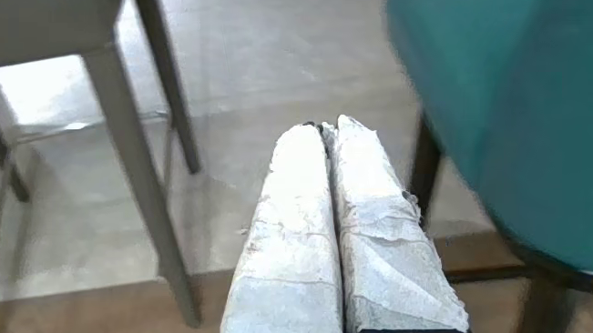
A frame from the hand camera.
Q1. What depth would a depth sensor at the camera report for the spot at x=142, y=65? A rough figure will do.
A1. 1.7 meters.

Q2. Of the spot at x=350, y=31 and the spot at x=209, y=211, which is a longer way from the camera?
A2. The spot at x=350, y=31.

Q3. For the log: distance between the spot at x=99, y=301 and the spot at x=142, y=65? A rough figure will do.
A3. 0.9 meters.

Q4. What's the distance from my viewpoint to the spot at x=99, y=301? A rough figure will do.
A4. 1.0 meters.

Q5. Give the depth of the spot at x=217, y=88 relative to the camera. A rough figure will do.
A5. 1.6 meters.

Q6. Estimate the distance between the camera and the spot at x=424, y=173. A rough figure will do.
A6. 0.7 meters.

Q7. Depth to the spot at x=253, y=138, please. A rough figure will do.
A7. 1.4 meters.

